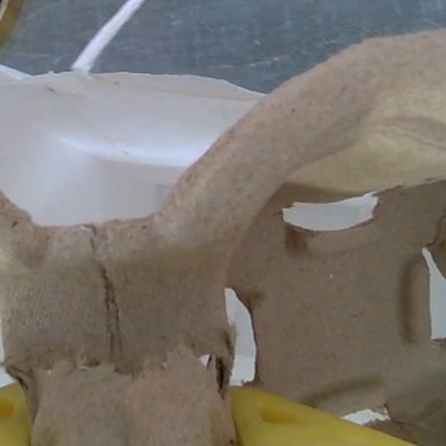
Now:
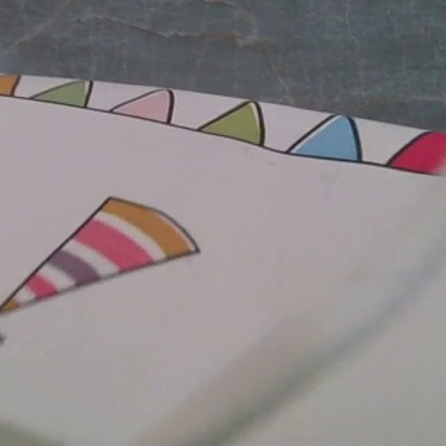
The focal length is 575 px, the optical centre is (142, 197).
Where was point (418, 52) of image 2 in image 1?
hidden
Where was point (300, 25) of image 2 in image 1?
hidden
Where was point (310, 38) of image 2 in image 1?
hidden
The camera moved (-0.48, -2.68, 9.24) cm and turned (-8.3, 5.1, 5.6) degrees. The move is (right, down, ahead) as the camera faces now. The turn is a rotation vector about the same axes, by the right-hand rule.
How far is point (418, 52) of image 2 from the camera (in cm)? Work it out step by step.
In image 1: hidden, so can't triangulate
Depth by eye ~ 28.3 cm
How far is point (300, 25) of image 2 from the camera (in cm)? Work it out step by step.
In image 1: hidden, so can't triangulate
Depth by eye ~ 29.6 cm
